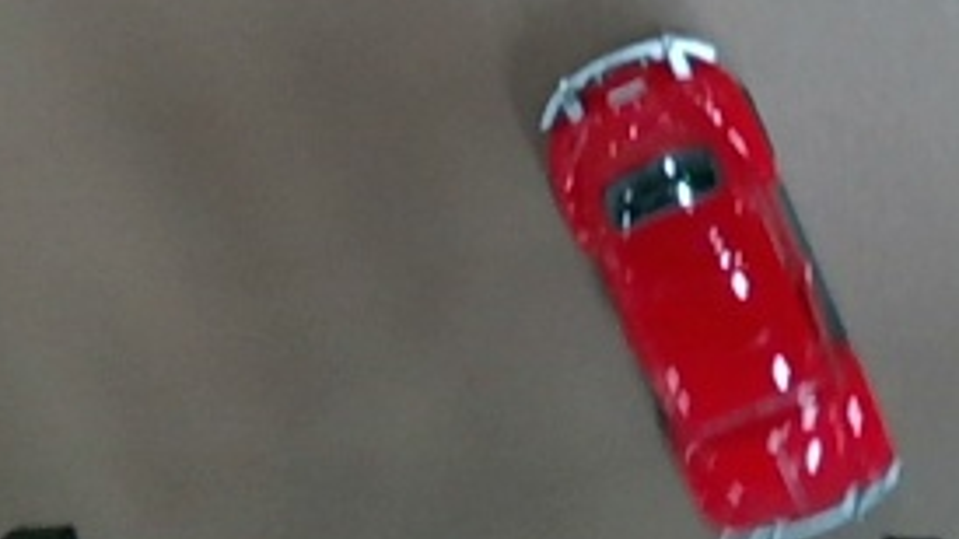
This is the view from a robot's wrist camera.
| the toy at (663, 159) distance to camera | 25.2 cm |
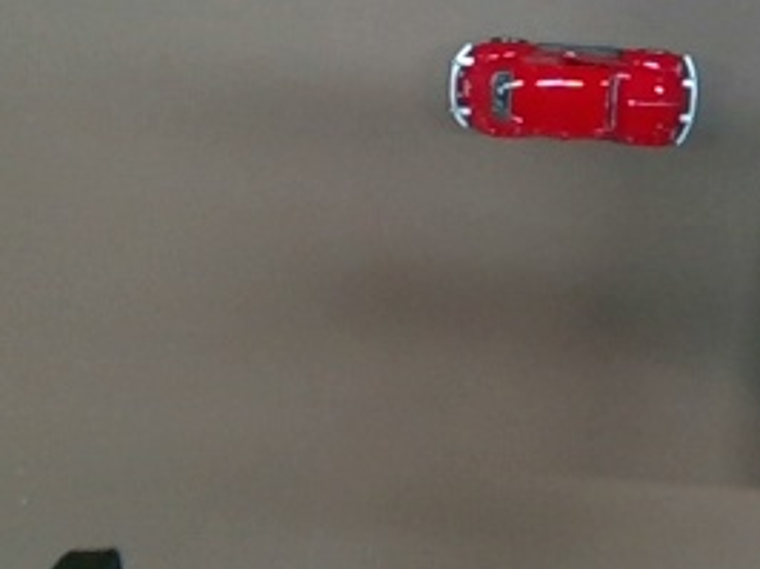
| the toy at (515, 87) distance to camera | 49.4 cm |
